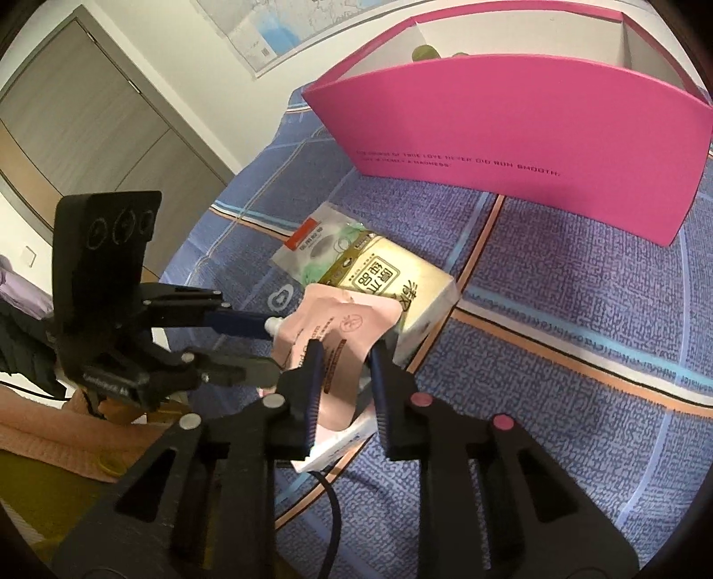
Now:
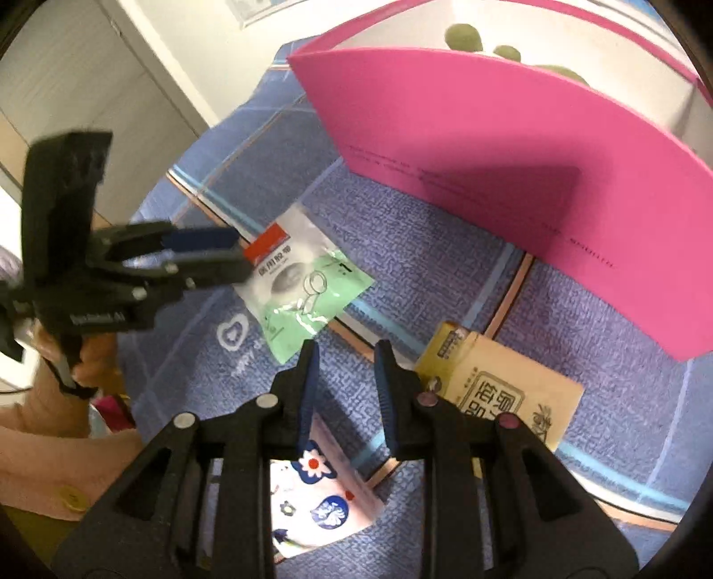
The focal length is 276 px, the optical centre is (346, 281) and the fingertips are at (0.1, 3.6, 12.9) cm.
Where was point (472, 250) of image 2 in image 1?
[456, 202]
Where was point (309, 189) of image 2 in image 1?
[333, 192]
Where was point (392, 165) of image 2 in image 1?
[390, 157]
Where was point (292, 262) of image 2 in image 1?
[324, 235]
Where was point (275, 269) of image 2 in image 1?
[312, 243]
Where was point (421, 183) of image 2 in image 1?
[414, 166]
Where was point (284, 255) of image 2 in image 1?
[318, 233]
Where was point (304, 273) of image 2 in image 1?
[334, 240]
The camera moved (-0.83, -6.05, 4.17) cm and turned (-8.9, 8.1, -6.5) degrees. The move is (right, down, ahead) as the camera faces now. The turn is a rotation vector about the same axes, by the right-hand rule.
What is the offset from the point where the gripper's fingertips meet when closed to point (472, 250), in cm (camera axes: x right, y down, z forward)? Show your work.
In image 1: (456, 202)
Lens distortion: small
With the camera's turn undone = (456, 202) rotated by (8.9, -8.1, 6.5) degrees = (428, 169)
Shift in y = 169 - 250 = -81 px
Pixels from centre = 169 - 281 = -112 px
Depth = (focal length · move down - pixels from centre · move ahead) / shift = (276 · (-6.05) - (-112) · 4.17) / (-81) = (-1669.8 - (-467.04)) / (-81) = -1202.76 / (-81) = 14.8 cm
Right of the camera ≈ 7.4 cm
Down from the camera ≈ -1.8 cm
From the fingertips = (right, down, depth) - fingertips = (7.4, -1.8, 14.8) - (0.1, 3.6, 12.9) = (7.3, -5.4, 1.9) cm
Would the fingertips close on that exact spot? no
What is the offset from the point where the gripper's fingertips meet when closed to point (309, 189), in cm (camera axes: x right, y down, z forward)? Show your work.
In image 1: (333, 192)
Lens distortion: small
With the camera's turn undone = (333, 192) rotated by (8.9, -8.1, 6.5) degrees = (305, 137)
Shift in y = 137 - 189 = -52 px
Pixels from centre = 137 - 281 = -144 px
Depth = (focal length · move down - pixels from centre · move ahead) / shift = (276 · (-6.05) - (-144) · 4.17) / (-52) = (-1669.8 - (-600.48)) / (-52) = -1069.32 / (-52) = 20.6 cm
Right of the camera ≈ -2.8 cm
Down from the camera ≈ -7.2 cm
From the fingertips = (right, down, depth) - fingertips = (-2.8, -7.2, 20.6) - (0.1, 3.6, 12.9) = (-2.9, -10.8, 7.7) cm
Would the fingertips close on that exact spot? no
